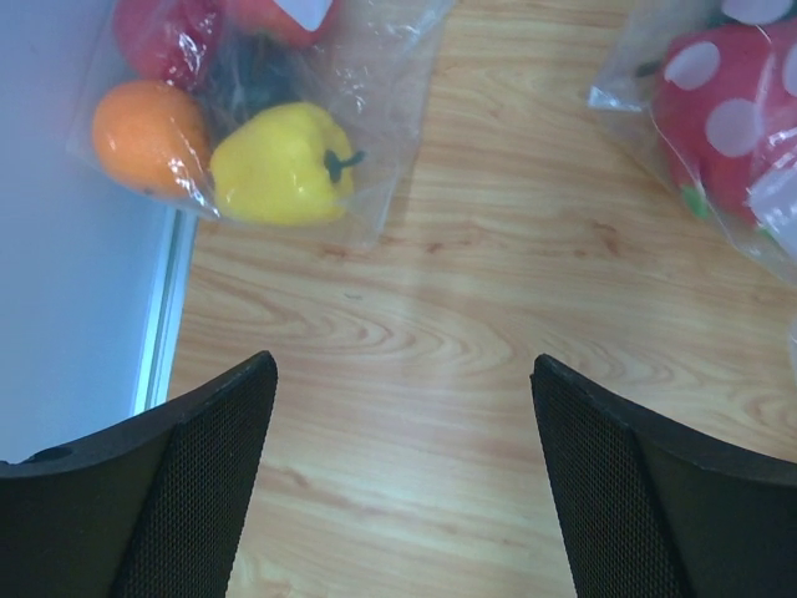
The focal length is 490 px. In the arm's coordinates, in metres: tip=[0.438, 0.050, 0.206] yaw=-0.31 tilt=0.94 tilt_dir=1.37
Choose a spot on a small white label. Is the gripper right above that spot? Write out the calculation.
Small white label: pixel (311, 19)
Going straight down, the gripper lands at: (446, 351)
Offset right in the picture: about -0.074 m
Offset up in the picture: about 0.199 m
Picture right, in the arm's axes = (cos(yaw), sin(yaw)) = (cos(-0.31), sin(-0.31)) = (0.952, -0.305)
Picture up, in the arm's axes = (-sin(yaw), cos(yaw)) = (0.305, 0.952)
Move = offset right * picture right + offset up * picture up = -0.074 * (0.952, -0.305) + 0.199 * (0.305, 0.952) = (-0.010, 0.212) m
New position = tip + move = (0.438, 0.050) + (-0.010, 0.212) = (0.428, 0.262) m
Distance to move = sqrt((-0.010)^2 + 0.212^2) = 0.212 m
Lined up (within 0.02 m)? 0.212 >= 0.02, so no
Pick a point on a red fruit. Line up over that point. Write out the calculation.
Red fruit: pixel (167, 37)
Going straight down, the gripper lands at: (446, 351)
Offset right in the picture: about -0.165 m
Offset up in the picture: about 0.193 m
Picture right, in the arm's axes = (cos(yaw), sin(yaw)) = (cos(-0.31), sin(-0.31)) = (0.952, -0.305)
Picture up, in the arm's axes = (-sin(yaw), cos(yaw)) = (0.305, 0.952)
Move = offset right * picture right + offset up * picture up = -0.165 * (0.952, -0.305) + 0.193 * (0.305, 0.952) = (-0.098, 0.234) m
New position = tip + move = (0.438, 0.050) + (-0.098, 0.234) = (0.340, 0.284) m
Distance to move = sqrt((-0.098)^2 + 0.234^2) = 0.254 m
Lined up before the move (within 0.02 m)? 0.254 >= 0.02, so no
